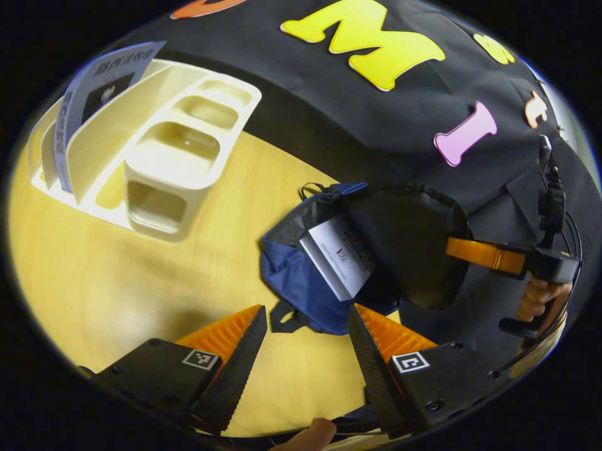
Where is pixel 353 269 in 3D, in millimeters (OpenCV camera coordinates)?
(100, 94, 358)

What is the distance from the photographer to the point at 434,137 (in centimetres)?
46.6

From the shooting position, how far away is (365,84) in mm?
347

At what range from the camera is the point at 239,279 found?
294 mm

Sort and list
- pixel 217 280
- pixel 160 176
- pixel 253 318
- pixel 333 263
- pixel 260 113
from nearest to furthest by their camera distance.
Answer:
1. pixel 253 318
2. pixel 160 176
3. pixel 217 280
4. pixel 333 263
5. pixel 260 113

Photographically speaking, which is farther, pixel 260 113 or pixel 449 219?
pixel 260 113

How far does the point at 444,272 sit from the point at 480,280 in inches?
24.20

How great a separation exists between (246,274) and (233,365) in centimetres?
24.9

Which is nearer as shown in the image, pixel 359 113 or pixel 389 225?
pixel 389 225

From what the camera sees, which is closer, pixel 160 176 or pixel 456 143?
pixel 160 176

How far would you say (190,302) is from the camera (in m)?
0.223

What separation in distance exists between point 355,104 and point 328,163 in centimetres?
22.5

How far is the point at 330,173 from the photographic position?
61.5 centimetres

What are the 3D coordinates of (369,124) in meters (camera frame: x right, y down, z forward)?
(0.180, -0.315, 0.451)

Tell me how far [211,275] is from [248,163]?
1.018 ft

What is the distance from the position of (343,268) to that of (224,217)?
242 mm

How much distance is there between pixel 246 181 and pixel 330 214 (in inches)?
7.93

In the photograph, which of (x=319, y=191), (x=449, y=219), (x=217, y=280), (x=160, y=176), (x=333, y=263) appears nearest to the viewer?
(x=160, y=176)

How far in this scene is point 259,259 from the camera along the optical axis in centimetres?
34.4

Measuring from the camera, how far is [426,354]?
58 millimetres

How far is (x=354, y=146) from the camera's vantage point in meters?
0.519

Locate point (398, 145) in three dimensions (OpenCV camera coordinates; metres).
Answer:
(0.293, -0.281, 0.507)

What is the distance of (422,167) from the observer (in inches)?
22.78
